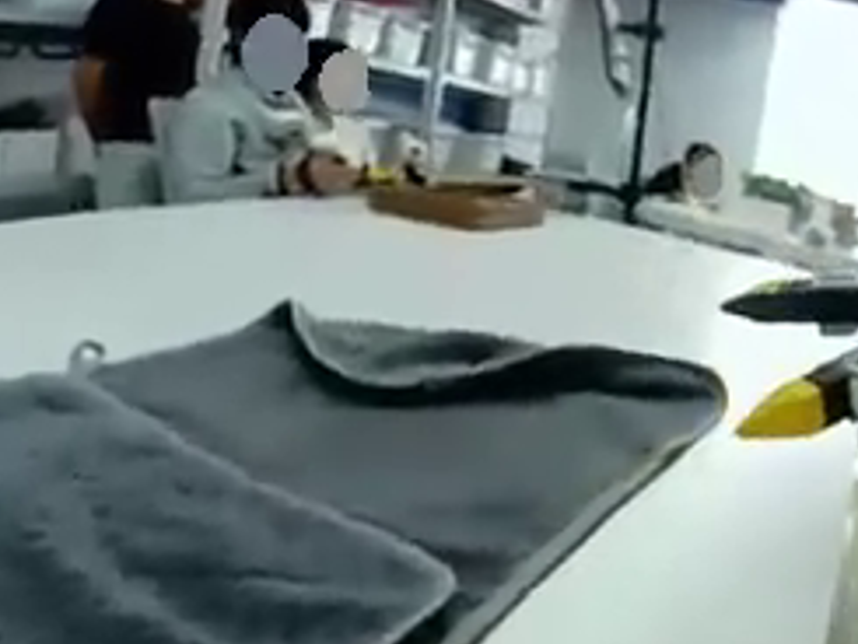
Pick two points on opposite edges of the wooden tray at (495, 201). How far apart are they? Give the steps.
Actual span ≈ 35.9 cm
Opposite edges: (372, 204), (541, 204)
Apparent span = 541 − 372 = 169 px
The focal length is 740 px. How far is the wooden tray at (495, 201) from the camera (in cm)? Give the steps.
Depth = focal length × actual span / apparent span = 740 × 35.9 / 169 = 157.2 cm
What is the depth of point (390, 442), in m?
0.41
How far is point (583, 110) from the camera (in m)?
5.37
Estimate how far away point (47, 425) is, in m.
0.36
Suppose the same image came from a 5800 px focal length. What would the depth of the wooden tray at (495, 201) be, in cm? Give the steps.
Depth = focal length × actual span / apparent span = 5800 × 35.9 / 169 = 1232.1 cm
